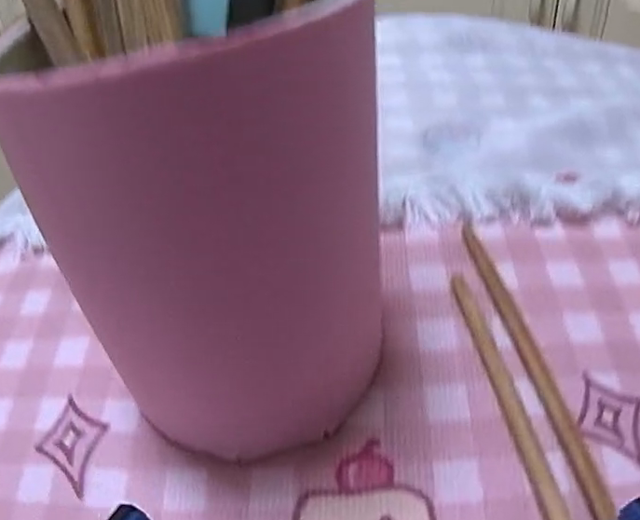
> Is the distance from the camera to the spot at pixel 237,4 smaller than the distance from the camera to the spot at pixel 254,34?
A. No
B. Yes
A.
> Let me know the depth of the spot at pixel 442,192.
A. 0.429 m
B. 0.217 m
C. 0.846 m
B.
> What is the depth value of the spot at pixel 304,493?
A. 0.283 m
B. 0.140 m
B.
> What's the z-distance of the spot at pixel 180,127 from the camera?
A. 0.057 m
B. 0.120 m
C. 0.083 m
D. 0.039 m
C.
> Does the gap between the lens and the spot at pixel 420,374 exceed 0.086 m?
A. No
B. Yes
B.
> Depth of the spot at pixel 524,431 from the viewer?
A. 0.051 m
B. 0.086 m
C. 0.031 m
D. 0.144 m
D.
